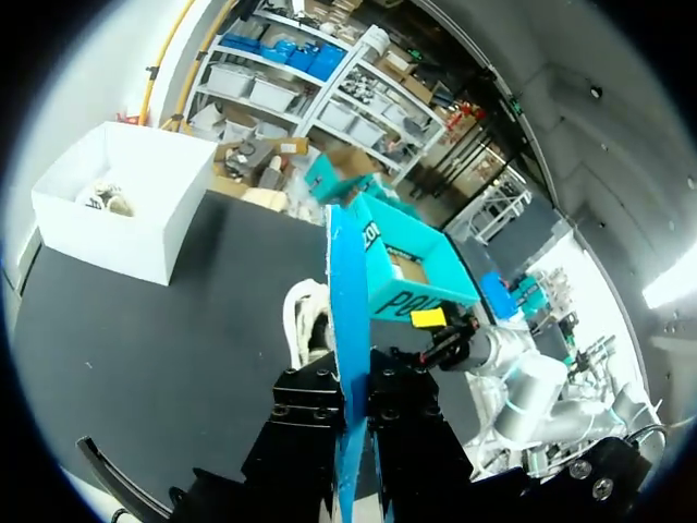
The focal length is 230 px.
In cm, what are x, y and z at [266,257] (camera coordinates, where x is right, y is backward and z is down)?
(-19.8, -49.4, -2.1)

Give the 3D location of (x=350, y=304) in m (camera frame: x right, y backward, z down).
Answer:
(-0.001, -0.080, 0.013)

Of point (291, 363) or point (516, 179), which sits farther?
point (516, 179)

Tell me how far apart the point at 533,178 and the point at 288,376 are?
4073 mm

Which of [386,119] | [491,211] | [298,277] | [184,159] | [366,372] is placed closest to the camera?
[366,372]

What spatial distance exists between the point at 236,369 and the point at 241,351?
1.38 inches

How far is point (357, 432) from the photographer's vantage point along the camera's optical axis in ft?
0.27

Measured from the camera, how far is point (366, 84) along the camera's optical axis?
4.294 feet

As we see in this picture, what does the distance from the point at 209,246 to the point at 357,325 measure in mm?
453

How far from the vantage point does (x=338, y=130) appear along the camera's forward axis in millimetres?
1582

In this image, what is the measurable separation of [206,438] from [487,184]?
400.8cm

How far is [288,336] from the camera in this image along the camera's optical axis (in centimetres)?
38.0

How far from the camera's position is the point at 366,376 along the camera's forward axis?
0.272ft

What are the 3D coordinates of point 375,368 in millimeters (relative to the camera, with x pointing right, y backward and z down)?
(9, -88, 42)

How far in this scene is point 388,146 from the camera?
6.261 ft

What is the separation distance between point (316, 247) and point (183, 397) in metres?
0.49

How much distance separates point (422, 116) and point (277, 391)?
233.8 centimetres

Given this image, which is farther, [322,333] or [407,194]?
[407,194]

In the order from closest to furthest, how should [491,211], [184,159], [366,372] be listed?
[366,372] → [184,159] → [491,211]

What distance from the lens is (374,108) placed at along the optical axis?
4.935 feet

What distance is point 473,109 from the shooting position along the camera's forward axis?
83.56 inches

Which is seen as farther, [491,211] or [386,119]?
[491,211]

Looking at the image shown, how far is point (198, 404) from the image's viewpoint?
0.23m
